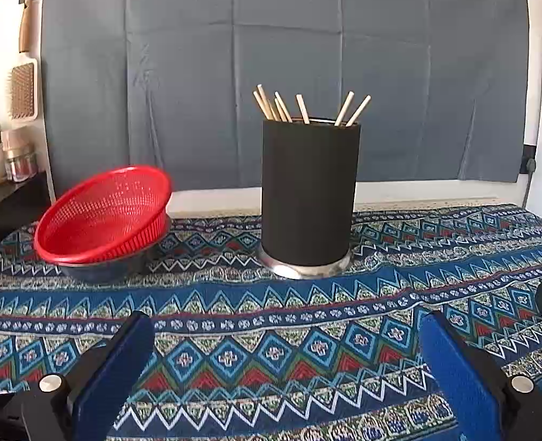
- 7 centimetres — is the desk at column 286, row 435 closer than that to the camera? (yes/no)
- no
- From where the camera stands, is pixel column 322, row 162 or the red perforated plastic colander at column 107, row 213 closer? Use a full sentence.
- Comparing pixel column 322, row 162 and the red perforated plastic colander at column 107, row 213, the smaller distance from the camera belongs to pixel column 322, row 162.
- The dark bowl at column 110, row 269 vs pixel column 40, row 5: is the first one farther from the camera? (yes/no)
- no
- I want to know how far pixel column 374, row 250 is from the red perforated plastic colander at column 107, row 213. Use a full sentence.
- The vector from pixel column 374, row 250 to the red perforated plastic colander at column 107, row 213 has a length of 35.8 centimetres.
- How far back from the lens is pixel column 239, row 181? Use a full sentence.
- Relative to the camera, pixel column 239, row 181 sits at a depth of 62.6 centimetres.
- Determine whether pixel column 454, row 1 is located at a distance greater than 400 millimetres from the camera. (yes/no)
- yes
